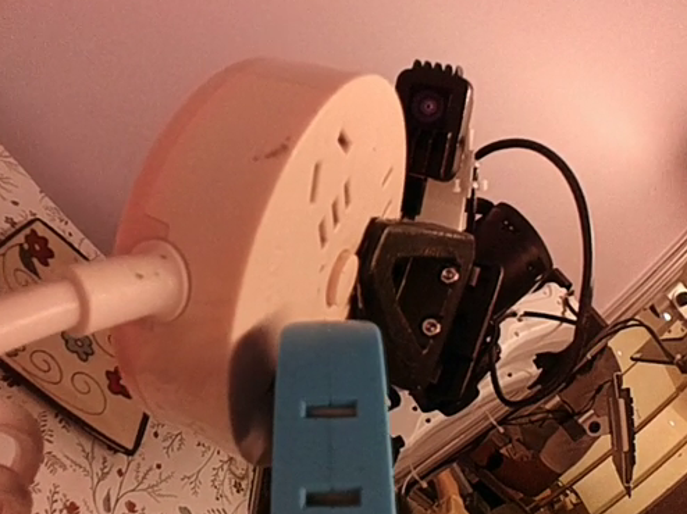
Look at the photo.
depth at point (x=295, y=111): 7.9 centimeters
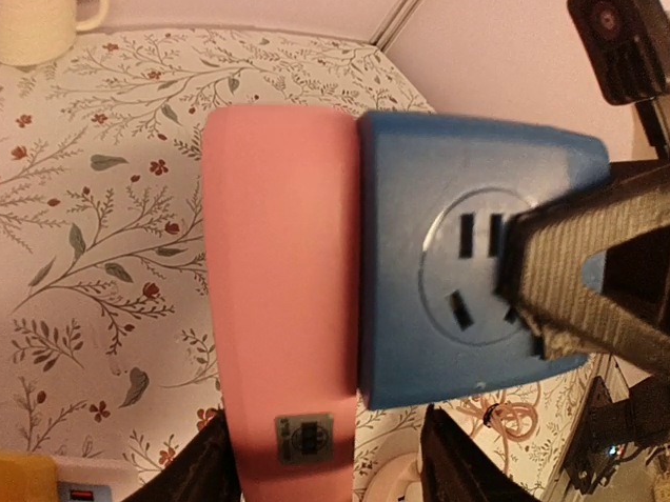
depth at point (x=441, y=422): 8.2 centimeters
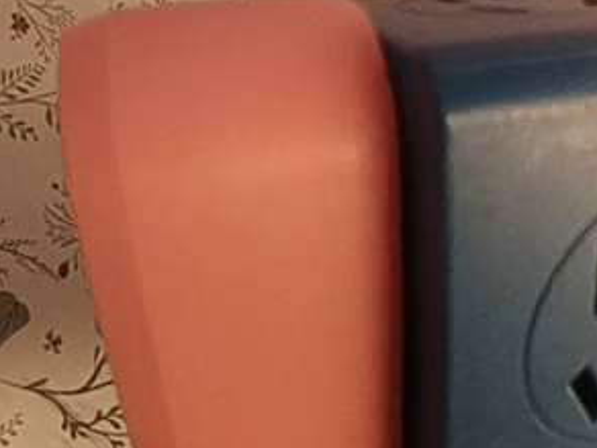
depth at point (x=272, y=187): 6.1 centimeters
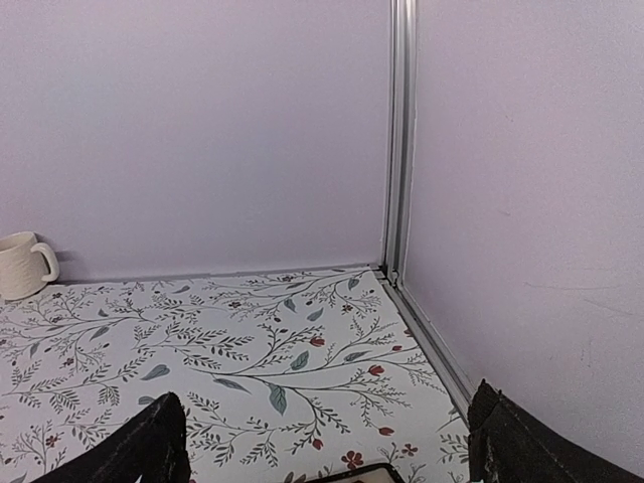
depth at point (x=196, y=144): 45.2 centimeters
